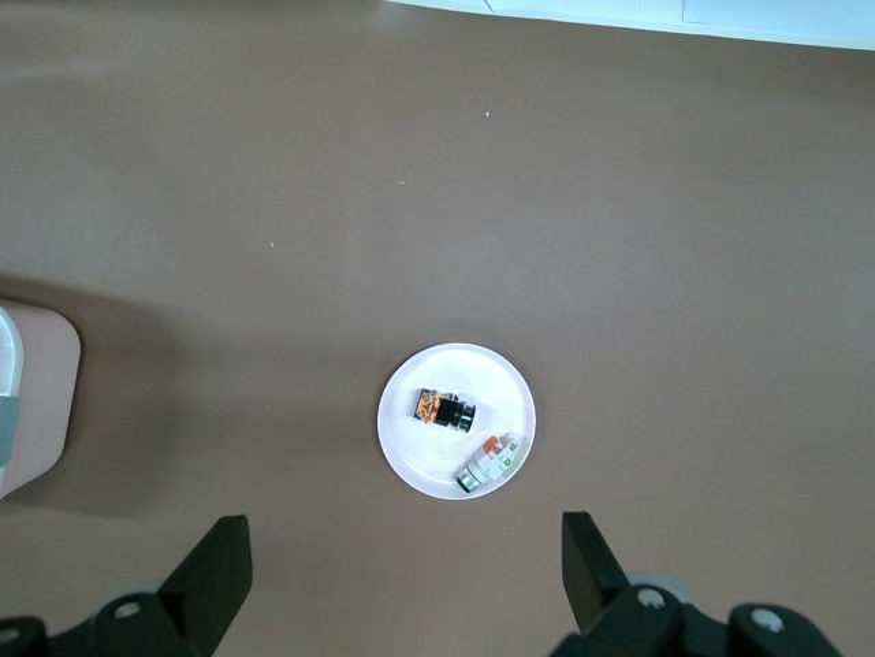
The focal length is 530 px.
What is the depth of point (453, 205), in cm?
62.4
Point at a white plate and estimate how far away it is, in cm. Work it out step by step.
Location: (427, 455)
Edge pixels: (378, 421), (535, 421)
Apparent size = 535 - 378 = 157 px
Real size: about 18.5 cm
Distance = focal length * real size / apparent size = 530 * 18.5 / 157 = 62.5 cm
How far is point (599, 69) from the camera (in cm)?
62.3
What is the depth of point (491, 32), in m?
0.617
